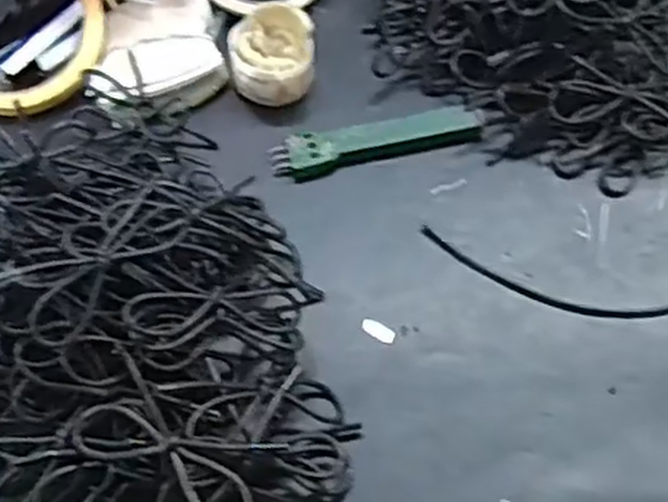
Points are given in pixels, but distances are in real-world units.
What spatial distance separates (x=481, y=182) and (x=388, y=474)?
0.156 meters

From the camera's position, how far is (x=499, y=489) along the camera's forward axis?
33.2 centimetres

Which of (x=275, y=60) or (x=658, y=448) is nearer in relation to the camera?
(x=658, y=448)

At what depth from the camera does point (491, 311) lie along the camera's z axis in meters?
0.376

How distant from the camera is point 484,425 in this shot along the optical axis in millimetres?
347

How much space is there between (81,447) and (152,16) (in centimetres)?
25.4

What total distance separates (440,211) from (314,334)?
9.0 centimetres

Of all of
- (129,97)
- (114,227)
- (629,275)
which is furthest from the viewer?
(129,97)

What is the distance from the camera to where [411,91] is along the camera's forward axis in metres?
0.456

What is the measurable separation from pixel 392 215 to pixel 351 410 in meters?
0.103

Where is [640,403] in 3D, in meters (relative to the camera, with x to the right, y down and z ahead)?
(0.128, 0.063, 0.352)

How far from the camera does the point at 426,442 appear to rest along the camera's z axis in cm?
34.5

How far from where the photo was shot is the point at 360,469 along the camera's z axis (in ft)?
1.113

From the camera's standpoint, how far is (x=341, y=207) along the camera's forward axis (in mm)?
411

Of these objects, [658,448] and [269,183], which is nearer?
[658,448]

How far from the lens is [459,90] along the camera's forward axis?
0.446 m

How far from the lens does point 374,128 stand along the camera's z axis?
42.8 centimetres

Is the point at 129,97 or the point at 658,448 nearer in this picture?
the point at 658,448

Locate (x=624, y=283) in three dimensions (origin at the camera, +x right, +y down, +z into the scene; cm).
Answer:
(13.3, 1.4, 38.5)

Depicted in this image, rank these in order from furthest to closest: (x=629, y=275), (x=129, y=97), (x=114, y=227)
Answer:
(x=129, y=97) > (x=629, y=275) > (x=114, y=227)

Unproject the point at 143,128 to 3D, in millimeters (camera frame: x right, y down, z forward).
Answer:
(-96, -62, 410)

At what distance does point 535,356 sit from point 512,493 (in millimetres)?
62

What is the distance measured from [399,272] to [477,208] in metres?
0.053
